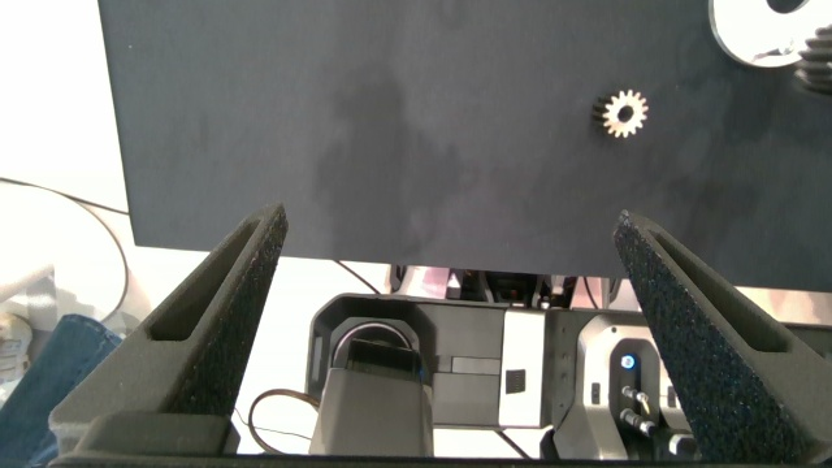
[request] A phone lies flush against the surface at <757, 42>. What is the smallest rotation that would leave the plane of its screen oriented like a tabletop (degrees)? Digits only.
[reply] 5
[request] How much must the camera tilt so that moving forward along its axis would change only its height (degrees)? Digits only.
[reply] 21
